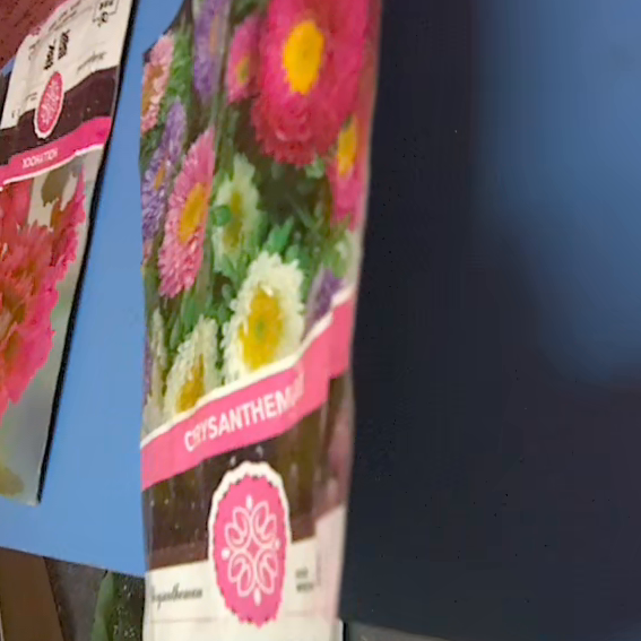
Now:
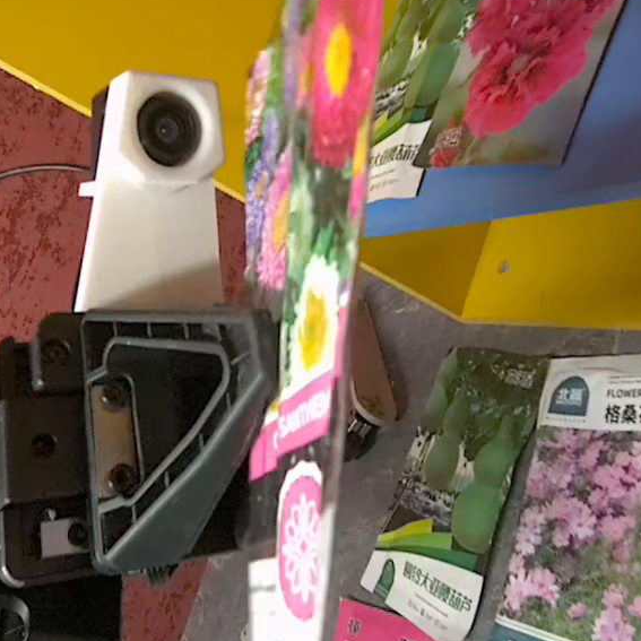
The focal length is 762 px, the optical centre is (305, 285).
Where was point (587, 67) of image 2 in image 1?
[53, 353]
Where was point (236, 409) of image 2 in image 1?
out of view
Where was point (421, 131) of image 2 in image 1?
out of view
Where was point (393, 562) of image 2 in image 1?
out of view
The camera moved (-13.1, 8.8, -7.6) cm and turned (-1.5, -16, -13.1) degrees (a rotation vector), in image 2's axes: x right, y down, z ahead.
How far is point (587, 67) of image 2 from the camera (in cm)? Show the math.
In image 1: (53, 353)
Lens distortion: small, but non-square pixels can throw off triangulation
Depth by eye ~ 32.1 cm
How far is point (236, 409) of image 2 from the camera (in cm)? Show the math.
In image 1: out of view, so can't triangulate
Depth by eye ~ 16.5 cm
